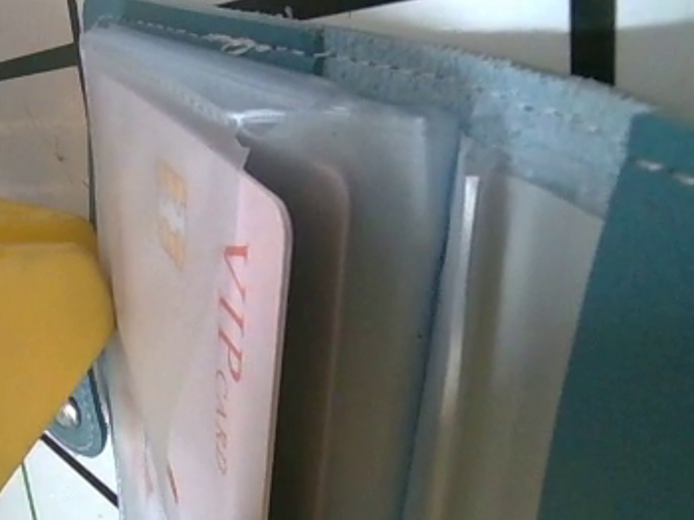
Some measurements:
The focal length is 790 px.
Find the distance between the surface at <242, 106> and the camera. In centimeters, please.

8.2 cm.

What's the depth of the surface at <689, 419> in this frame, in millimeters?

58 mm.

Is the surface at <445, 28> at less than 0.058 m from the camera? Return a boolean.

False

